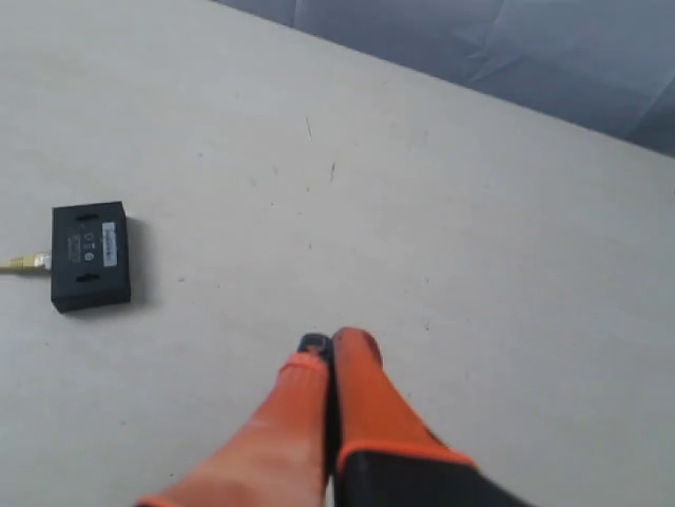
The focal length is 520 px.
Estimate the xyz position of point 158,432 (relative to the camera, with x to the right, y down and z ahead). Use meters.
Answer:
(-0.127, 0.144, 0.377)

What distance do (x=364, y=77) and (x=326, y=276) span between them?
27.7cm

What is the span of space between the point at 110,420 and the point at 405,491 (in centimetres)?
37.0

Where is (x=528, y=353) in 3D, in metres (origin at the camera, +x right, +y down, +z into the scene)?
(0.175, 0.109, 0.472)

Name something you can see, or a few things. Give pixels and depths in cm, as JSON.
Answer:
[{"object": "box", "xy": [91, 255], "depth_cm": 40.9}]

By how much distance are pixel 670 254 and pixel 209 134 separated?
1.673 ft

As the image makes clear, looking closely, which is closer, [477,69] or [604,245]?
[604,245]

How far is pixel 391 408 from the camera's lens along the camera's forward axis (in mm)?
84

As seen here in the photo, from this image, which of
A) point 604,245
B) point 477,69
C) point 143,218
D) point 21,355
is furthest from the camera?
point 477,69

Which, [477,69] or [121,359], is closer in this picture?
[121,359]

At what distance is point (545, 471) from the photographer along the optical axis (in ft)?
1.375

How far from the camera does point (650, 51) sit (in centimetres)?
60.3

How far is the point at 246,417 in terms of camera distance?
394 millimetres

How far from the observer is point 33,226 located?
0.438m

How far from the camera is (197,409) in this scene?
39.0cm

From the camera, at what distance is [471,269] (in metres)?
0.508

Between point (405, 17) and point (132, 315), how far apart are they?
0.490 m

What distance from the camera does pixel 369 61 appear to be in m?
0.643
